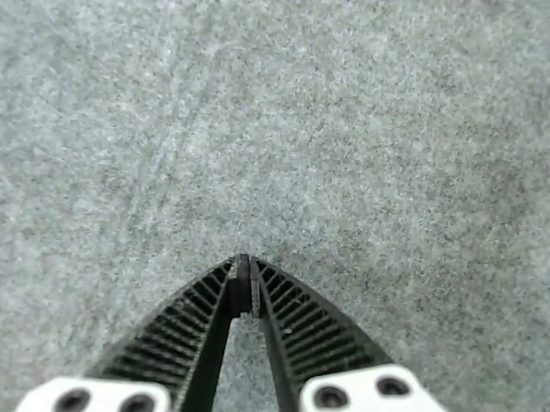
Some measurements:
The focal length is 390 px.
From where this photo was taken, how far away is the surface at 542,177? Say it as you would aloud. fourteen centimetres
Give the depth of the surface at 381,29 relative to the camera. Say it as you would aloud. fourteen centimetres
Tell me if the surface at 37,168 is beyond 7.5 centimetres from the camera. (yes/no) yes
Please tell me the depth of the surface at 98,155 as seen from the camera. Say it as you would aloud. fourteen centimetres
